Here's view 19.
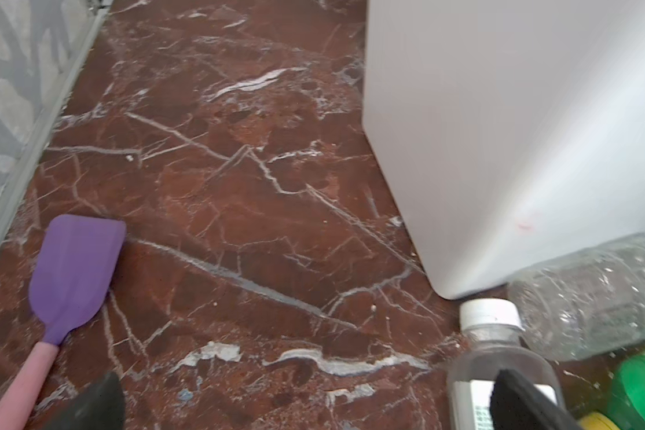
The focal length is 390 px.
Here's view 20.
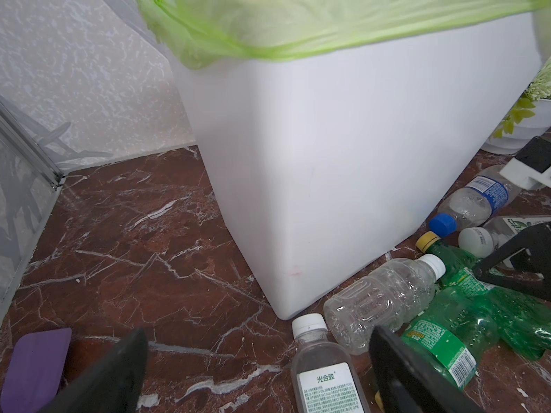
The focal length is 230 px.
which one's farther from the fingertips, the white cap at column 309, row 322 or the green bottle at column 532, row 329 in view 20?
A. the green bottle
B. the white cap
A
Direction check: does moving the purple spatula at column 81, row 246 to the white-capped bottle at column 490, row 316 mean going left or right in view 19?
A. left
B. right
B
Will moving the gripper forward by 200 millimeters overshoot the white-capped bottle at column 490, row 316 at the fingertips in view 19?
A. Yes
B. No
A
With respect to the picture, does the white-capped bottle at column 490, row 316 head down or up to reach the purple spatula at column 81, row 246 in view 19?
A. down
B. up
B
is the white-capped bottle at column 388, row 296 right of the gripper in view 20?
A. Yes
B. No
A
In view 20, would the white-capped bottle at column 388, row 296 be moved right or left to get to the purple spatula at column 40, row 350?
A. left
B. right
A
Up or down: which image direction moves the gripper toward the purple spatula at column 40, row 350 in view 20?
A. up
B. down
B
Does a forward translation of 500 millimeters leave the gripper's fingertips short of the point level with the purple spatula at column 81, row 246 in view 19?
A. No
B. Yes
A
